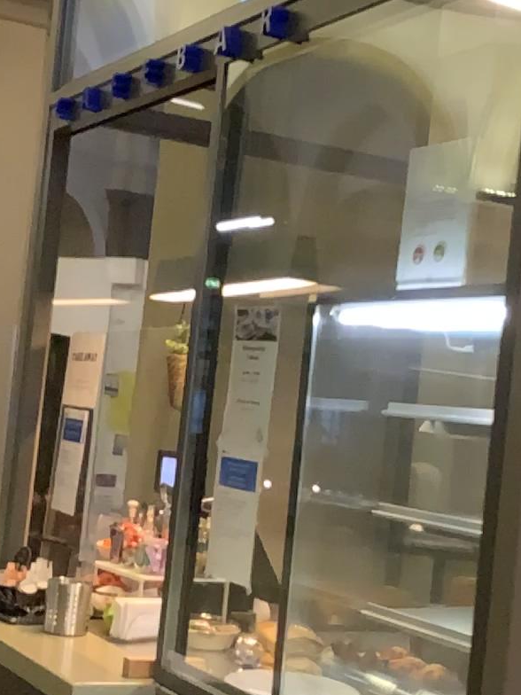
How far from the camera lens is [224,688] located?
317 cm

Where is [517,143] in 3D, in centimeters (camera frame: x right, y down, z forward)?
(41, -33, 230)

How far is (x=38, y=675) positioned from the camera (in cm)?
336

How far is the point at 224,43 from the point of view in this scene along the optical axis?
11.0 feet

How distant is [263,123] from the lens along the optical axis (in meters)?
3.69

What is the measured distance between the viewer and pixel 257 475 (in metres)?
3.01

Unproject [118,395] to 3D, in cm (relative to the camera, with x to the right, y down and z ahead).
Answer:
(-43, 14, 422)

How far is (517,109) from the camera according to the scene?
249 cm

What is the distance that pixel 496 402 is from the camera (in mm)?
2178

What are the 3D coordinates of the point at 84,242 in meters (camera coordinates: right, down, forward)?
(-0.53, -0.32, 4.30)

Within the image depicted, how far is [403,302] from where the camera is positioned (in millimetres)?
2671

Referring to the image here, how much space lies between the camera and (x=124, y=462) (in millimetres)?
4150
